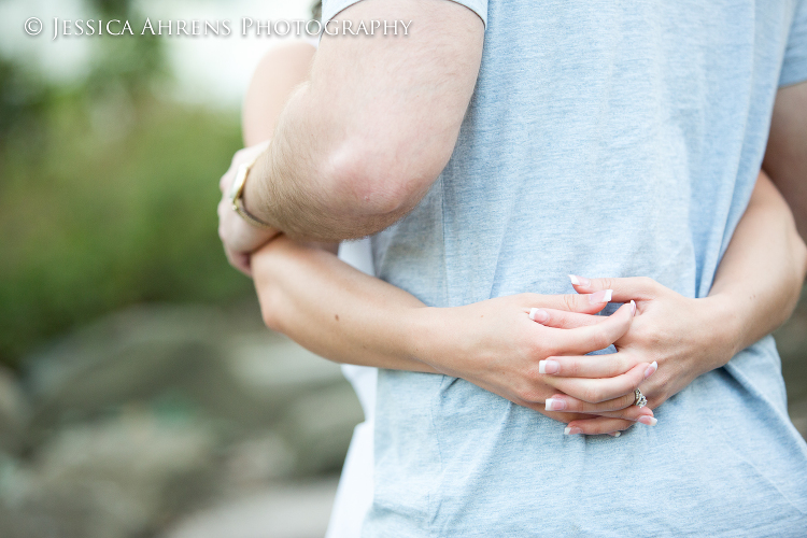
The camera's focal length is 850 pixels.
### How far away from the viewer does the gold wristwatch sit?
70.8 centimeters

